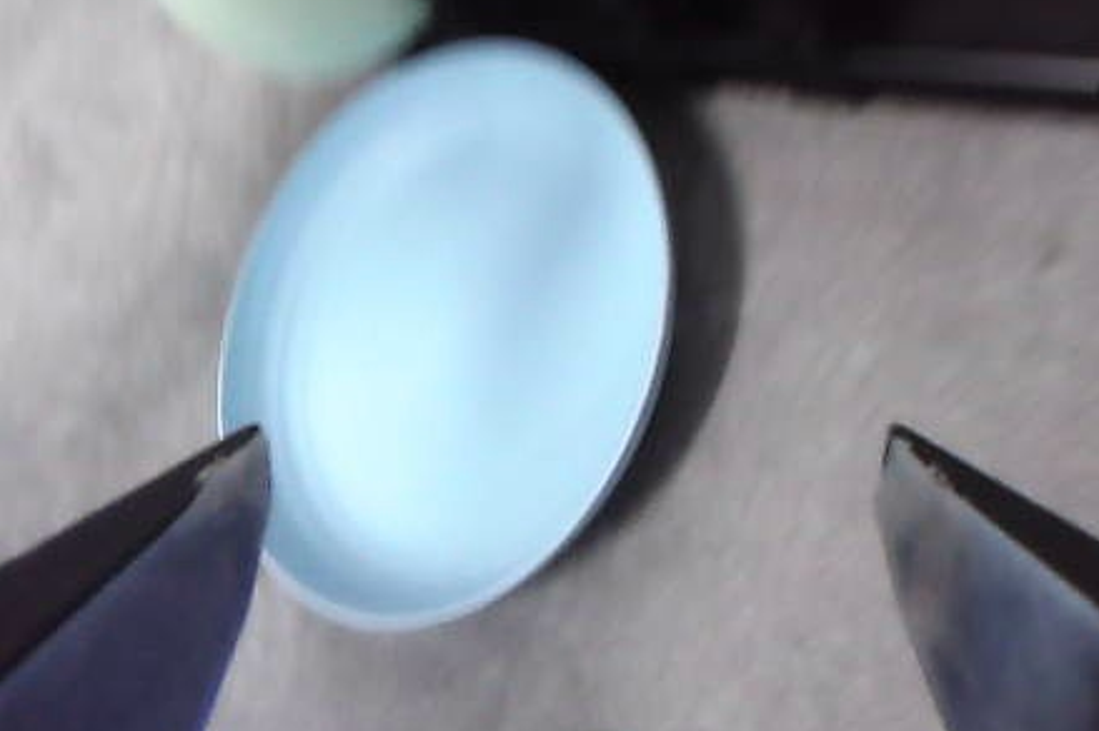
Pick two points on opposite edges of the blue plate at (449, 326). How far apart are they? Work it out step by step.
True span ~ 19.6 cm
Edges: (340, 619), (552, 54)
Apparent span = sqrt((552 - 340)**2 + (619 - 54)**2) = 603 px
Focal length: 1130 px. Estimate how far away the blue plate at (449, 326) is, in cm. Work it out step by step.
Depth = focal length * true span / apparent span = 1130 * 19.6 / 603 = 36.7 cm
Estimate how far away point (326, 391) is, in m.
0.431
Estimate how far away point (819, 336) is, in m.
0.321
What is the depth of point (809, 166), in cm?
34.1
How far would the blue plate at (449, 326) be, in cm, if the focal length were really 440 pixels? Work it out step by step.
Depth = focal length * true span / apparent span = 440 * 19.6 / 603 = 14.3 cm
